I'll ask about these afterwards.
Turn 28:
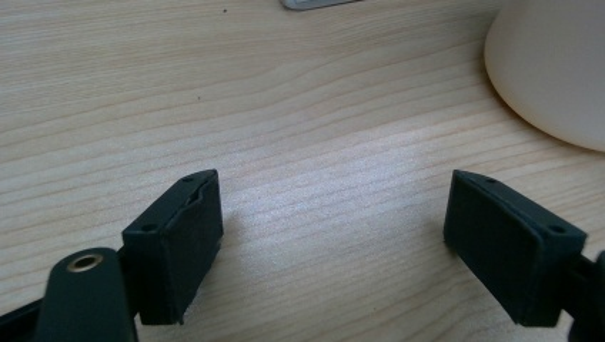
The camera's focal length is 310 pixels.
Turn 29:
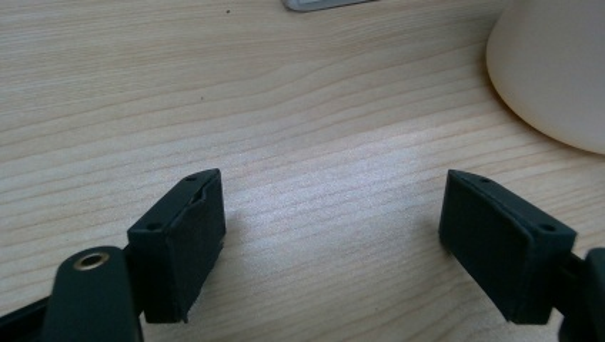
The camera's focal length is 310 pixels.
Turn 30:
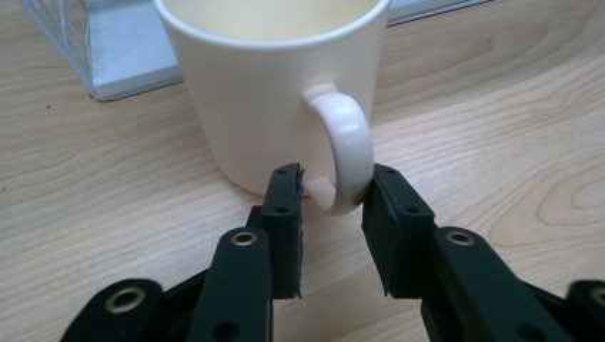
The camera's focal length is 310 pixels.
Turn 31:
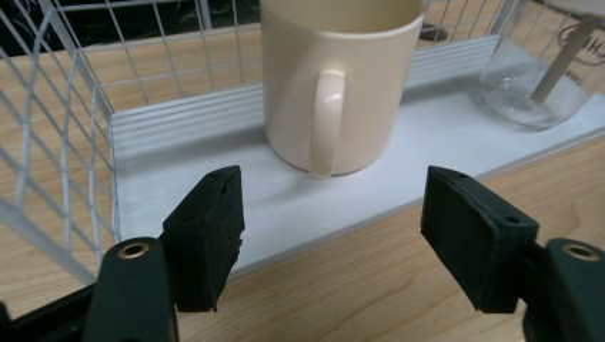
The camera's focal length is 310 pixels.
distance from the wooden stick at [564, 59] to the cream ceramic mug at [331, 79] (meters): 0.16
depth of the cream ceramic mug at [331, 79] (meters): 0.14
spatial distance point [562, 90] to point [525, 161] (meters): 0.05
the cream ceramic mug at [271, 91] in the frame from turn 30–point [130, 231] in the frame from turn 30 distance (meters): 0.10
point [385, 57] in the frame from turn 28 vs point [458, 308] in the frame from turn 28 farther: point [385, 57] in the frame from turn 28
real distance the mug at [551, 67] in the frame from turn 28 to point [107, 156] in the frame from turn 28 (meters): 0.17
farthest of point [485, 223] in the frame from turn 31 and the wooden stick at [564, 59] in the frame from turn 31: wooden stick at [564, 59] in the frame from turn 31
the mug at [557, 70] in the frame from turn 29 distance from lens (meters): 0.11
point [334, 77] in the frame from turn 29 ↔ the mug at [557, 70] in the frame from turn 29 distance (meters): 0.08
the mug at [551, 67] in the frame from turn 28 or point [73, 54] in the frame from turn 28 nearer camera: mug at [551, 67] in the frame from turn 28
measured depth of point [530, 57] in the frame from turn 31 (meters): 0.20
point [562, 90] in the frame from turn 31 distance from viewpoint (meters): 0.20
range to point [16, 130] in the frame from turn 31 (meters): 0.23
